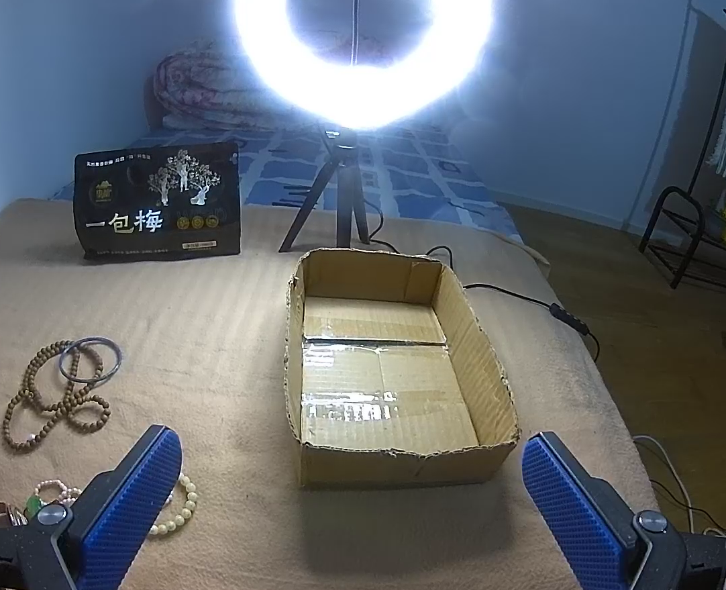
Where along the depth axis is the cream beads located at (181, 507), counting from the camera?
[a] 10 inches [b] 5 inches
[a]
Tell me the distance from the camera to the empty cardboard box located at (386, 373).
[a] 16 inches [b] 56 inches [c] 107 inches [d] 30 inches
[a]
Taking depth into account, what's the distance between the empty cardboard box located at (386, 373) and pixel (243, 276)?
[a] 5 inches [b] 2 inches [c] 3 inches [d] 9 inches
[d]
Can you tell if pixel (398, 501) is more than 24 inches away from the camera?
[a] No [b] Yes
[a]
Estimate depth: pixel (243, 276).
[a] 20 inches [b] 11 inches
[a]
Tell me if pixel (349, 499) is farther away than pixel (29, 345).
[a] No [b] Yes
[a]
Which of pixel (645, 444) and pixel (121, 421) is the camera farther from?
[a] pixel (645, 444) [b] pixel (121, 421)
[a]
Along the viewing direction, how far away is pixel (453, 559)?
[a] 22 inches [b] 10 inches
[b]
